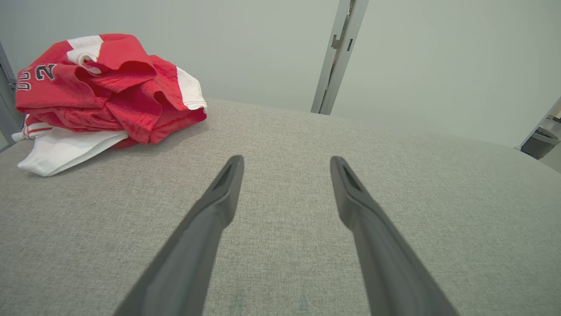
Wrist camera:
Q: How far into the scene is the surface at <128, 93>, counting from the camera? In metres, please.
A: 0.229 m
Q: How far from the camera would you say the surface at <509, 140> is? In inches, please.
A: 35.9 in
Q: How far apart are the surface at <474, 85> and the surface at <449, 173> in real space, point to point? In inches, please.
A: 26.2 in
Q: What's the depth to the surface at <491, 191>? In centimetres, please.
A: 31.6 cm
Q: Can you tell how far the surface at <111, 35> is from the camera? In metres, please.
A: 0.264 m
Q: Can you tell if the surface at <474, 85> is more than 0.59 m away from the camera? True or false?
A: true
